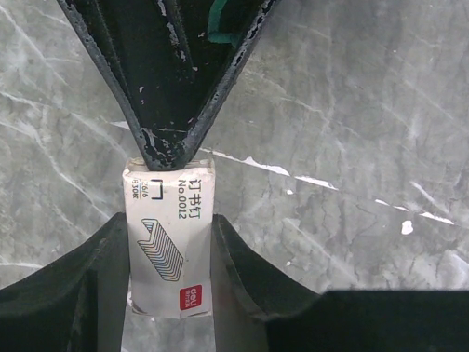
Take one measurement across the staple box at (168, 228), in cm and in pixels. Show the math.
True span: about 5.2 cm
Edges: (168, 171), (168, 317)
Span in pixels = 317 - 171 = 146 px
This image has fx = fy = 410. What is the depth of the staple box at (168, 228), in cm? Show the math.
Distance from the camera = focal length * true span / span in pixels = 410 * 5.2 / 146 = 14.6 cm
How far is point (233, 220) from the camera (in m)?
0.201
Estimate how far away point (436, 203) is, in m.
0.196
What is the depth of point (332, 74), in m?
0.189
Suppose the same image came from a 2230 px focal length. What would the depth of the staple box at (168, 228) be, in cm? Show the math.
Distance from the camera = focal length * true span / span in pixels = 2230 * 5.2 / 146 = 79.4 cm
